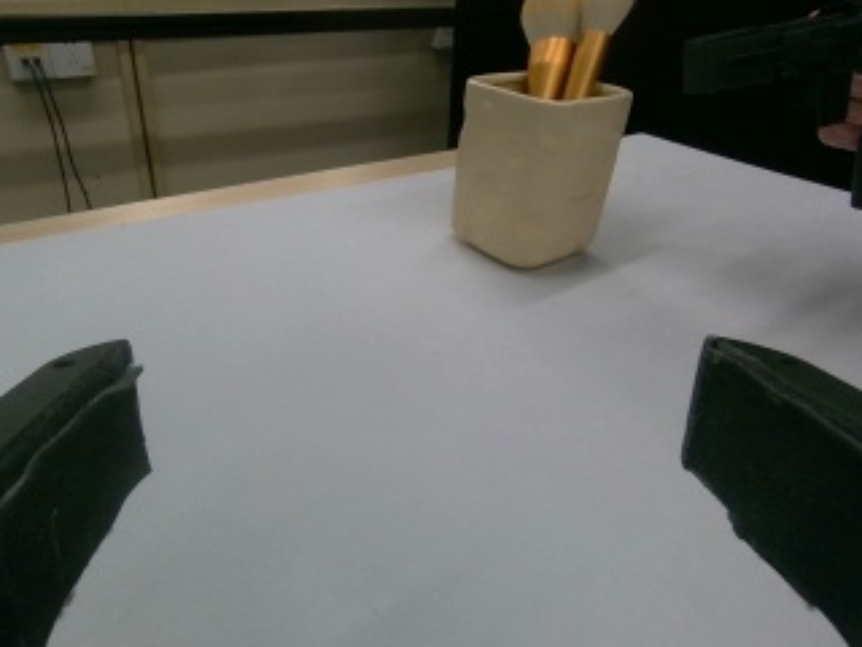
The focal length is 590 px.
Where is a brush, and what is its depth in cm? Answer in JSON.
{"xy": [548, 52], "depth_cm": 37.4}
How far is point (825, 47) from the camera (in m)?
0.272
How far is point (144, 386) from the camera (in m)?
0.279
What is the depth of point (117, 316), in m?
0.327
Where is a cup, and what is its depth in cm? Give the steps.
Position in the image: (537, 155)
Edges: (524, 268), (548, 100)
Span in pixels = sqrt((548 - 524)^2 + (268 - 100)^2) = 170 px
Actual span: about 10.4 cm
Depth = focal length * actual span / span in pixels = 590 * 10.4 / 170 = 36.1 cm
